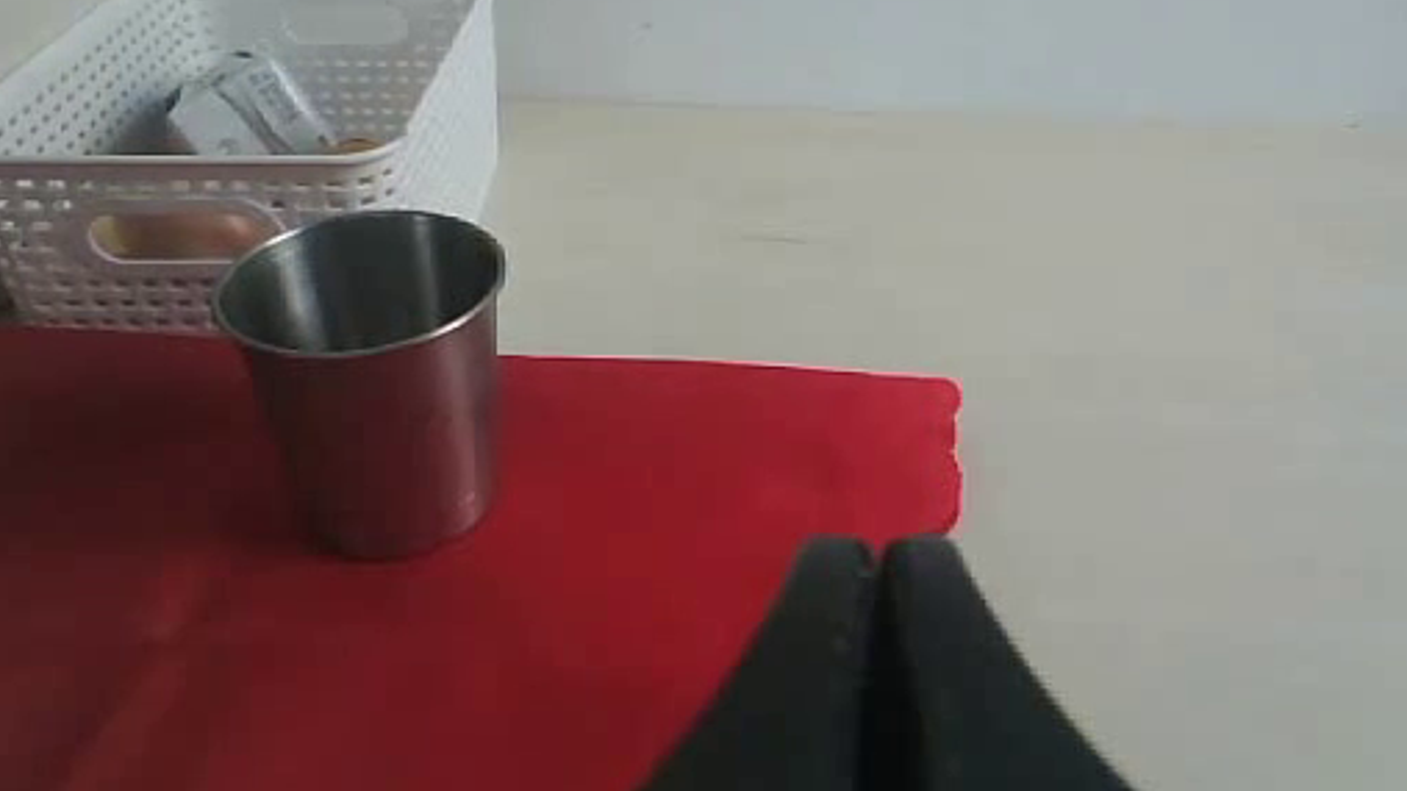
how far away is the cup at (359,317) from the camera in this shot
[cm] 41.6 cm
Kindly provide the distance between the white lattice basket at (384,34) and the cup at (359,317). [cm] 25.3 cm
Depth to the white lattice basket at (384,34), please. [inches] 24.7 in
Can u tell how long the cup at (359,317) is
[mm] 100 mm
